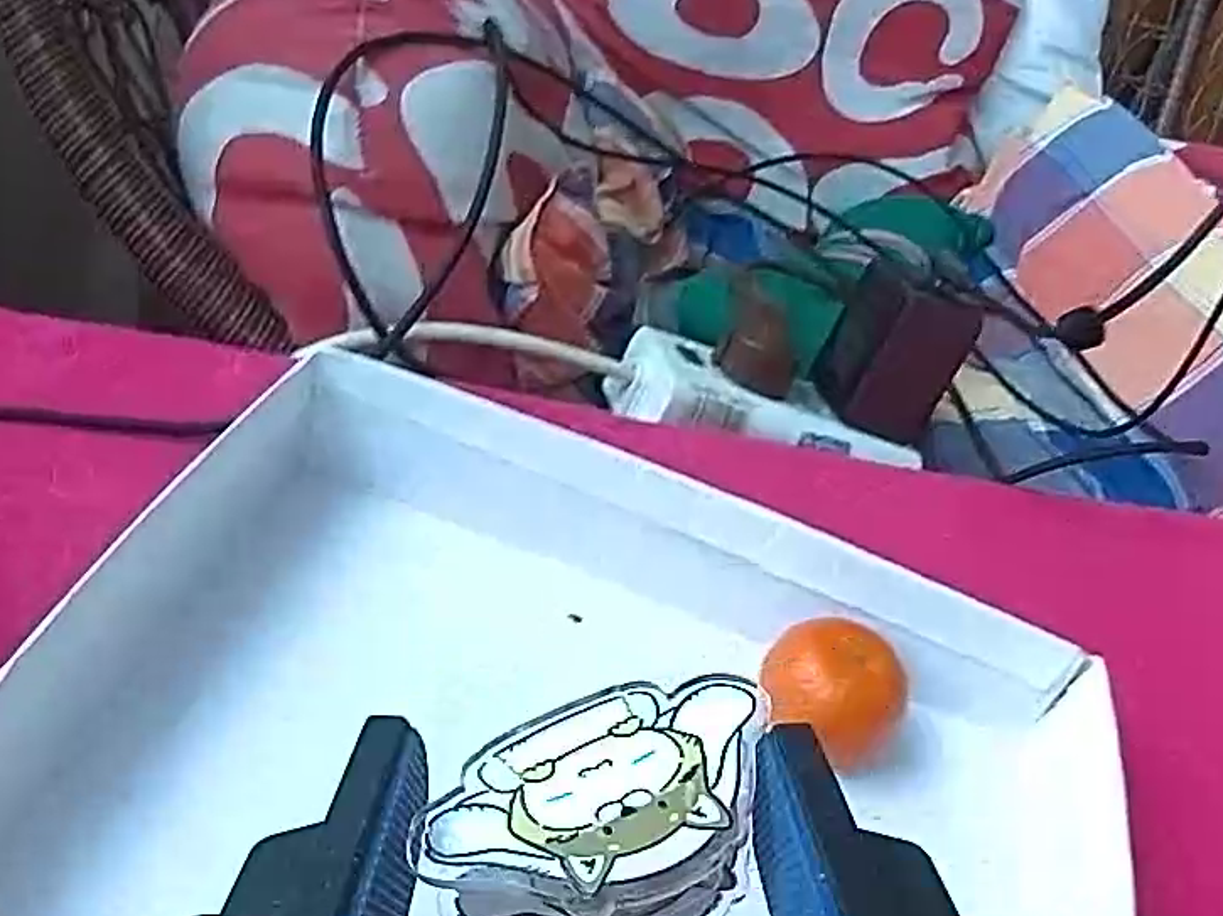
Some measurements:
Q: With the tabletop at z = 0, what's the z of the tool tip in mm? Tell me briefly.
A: To bring its tips level with the tabletop, the hand must descend 106 millimeters.
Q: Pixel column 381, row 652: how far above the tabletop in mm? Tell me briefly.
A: Pixel column 381, row 652 is 0 millimeters above the tabletop.
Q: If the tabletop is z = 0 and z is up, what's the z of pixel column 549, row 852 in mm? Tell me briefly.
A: Relative to the tabletop, the height of pixel column 549, row 852 is 117 millimeters.
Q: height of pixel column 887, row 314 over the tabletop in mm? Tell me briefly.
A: Relative to the tabletop, the height of pixel column 887, row 314 is 40 millimeters.
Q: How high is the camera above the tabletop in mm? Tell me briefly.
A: The lens's height over the tabletop is 217 millimeters.
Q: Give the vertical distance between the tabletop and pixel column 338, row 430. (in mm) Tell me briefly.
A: Relative to the tabletop, the height of pixel column 338, row 430 is 18 millimeters.
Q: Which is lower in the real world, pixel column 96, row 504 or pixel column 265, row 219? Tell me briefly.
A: Of pixel column 96, row 504 and pixel column 265, row 219, pixel column 96, row 504 is lower.
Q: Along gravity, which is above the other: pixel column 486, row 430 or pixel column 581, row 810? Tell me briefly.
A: The one that's higher is pixel column 581, row 810.
